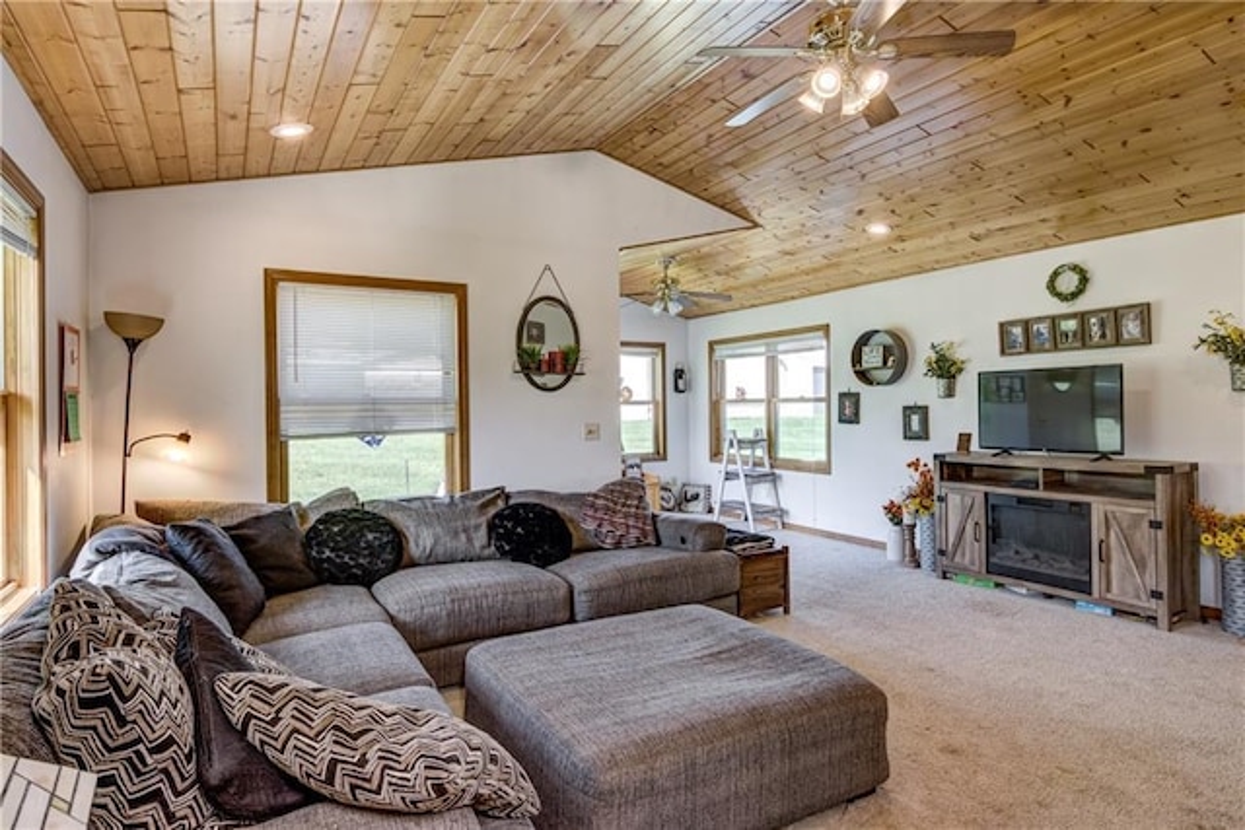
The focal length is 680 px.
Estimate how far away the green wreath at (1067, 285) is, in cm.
475.0
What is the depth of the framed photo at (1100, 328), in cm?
459.4
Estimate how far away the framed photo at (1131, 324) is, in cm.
443.0
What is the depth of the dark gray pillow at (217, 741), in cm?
127.2
